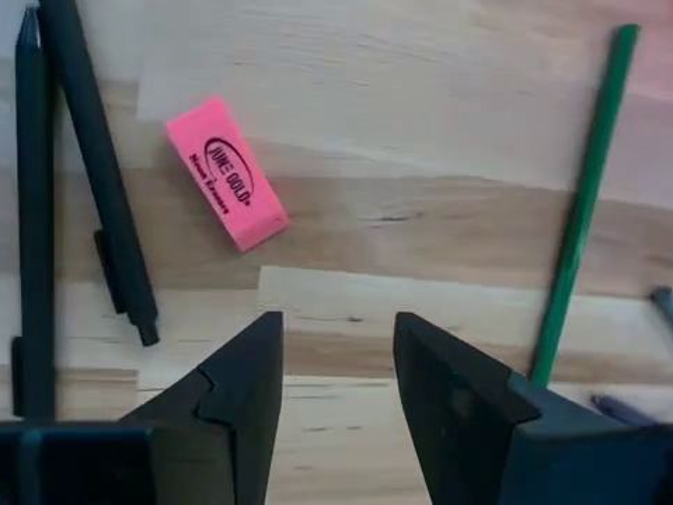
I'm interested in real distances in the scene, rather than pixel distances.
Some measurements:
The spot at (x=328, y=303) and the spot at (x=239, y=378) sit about 10.9 centimeters from each other.
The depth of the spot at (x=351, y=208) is 17.3 centimeters.
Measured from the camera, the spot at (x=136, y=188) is 14.9 centimeters away.
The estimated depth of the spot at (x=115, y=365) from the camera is 16.0 centimeters.
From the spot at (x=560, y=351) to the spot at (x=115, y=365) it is 19.4 centimeters.
